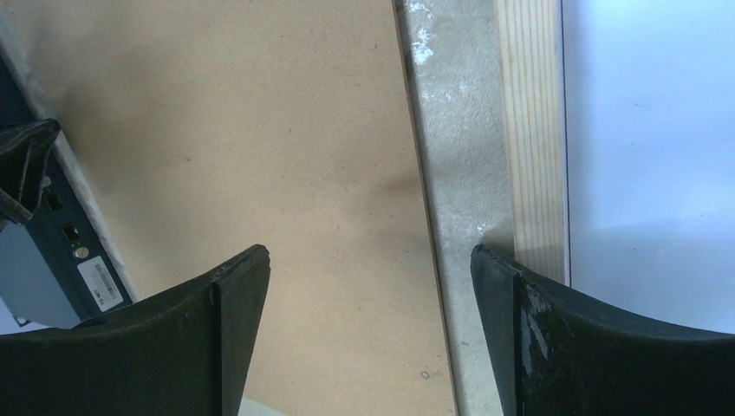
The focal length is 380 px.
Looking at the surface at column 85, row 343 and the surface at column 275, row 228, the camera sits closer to the surface at column 85, row 343.
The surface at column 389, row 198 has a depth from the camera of 6.4 inches.
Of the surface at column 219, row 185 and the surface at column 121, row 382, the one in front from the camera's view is the surface at column 121, row 382.
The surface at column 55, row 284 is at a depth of 13.0 inches.
